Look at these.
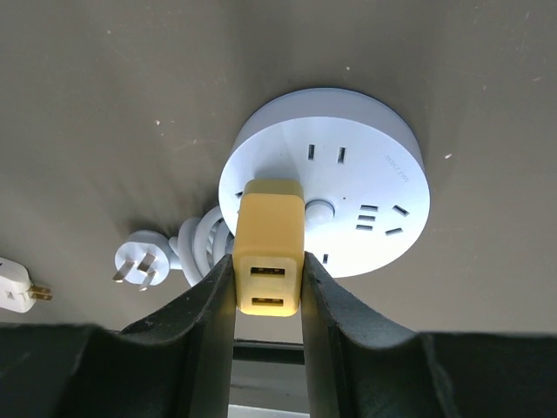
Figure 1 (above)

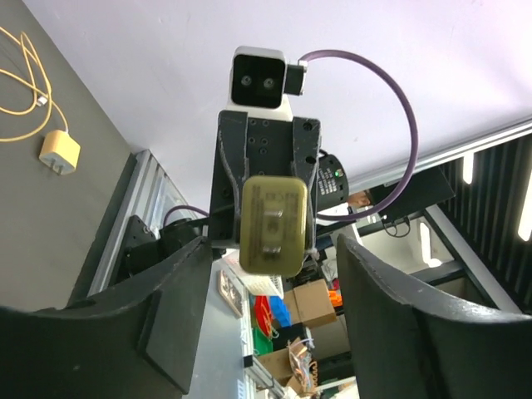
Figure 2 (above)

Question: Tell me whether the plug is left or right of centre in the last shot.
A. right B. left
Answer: B

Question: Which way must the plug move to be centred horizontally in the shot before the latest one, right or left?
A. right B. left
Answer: A

